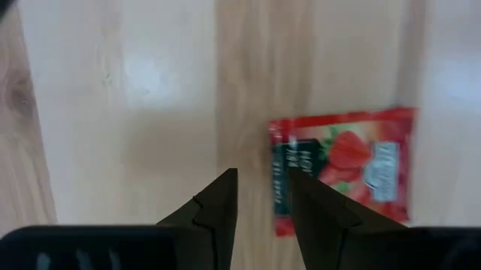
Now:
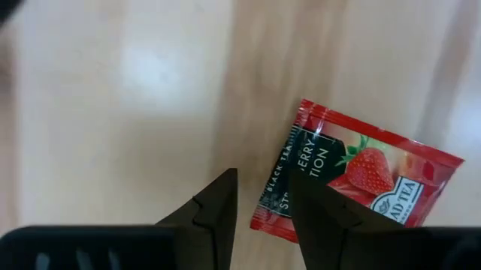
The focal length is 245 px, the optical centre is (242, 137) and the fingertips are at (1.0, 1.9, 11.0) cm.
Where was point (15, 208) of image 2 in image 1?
[47, 204]
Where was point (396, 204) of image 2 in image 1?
[381, 166]
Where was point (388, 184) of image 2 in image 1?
[368, 154]
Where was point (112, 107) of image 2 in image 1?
[120, 110]
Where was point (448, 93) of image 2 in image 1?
[414, 61]
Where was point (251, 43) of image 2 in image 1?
[235, 41]
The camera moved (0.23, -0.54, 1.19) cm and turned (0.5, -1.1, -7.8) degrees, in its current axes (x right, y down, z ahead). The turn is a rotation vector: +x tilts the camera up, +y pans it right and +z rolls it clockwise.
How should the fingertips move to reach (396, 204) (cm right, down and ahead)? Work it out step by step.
Same point in image 1: (381, 166)
Lens distortion: small
Without the rotation = (381, 166) rotated by (-0.5, 1.1, 7.8) degrees = (382, 188)
Parallax in y = 188 - 204 = -16 px
Pixels from centre = 188 - 137 = 51 px
Depth = (focal length * move down - pixels from centre * move ahead) / parallax = (245 * (-0.54) - 51 * 1.19) / (-16) = (-132.3 - 60.69) / (-16) = -192.99 / (-16) = 12.1 cm
Right of the camera = (x - centre x) * depth / focal length = (396 - 242) * 12.1 / 245 = 7.6 cm
Down from the camera = (y - centre y) * depth / focal length = (204 - 137) * 12.1 / 245 = 3.3 cm
Offset = (right, down, depth) - fingertips = (7.6, 3.3, 12.1) - (1.0, 1.9, 11.0) = (6.6, 1.4, 1.1) cm
If I closed now, would that point be between the fingertips? no
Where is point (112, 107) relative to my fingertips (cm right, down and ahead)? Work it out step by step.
Same point in image 1: (120, 110)
Lens distortion: small
Without the rotation = (120, 110) rotated by (-0.5, 1.1, 7.8) degrees = (131, 97)
Parallax in x = 131 - 112 = 19 px
Pixels from centre = 131 - 242 = -111 px
Depth = (focal length * move right - pixels from centre * move ahead) / parallax = (245 * 0.23 - (-111) * 1.19) / 19 = (56.35 - (-132.09)) / 19 = 188.44 / 19 = 9.9 cm
Right of the camera = (x - centre x) * depth / focal length = (112 - 242) * 9.9 / 245 = -5.3 cm
Down from the camera = (y - centre y) * depth / focal length = (107 - 137) * 9.9 / 245 = -1.2 cm
Offset = (right, down, depth) - fingertips = (-5.3, -1.2, 9.9) - (1.0, 1.9, 11.0) = (-6.3, -3.1, -1.1) cm
If I closed now, would that point be between the fingertips? no
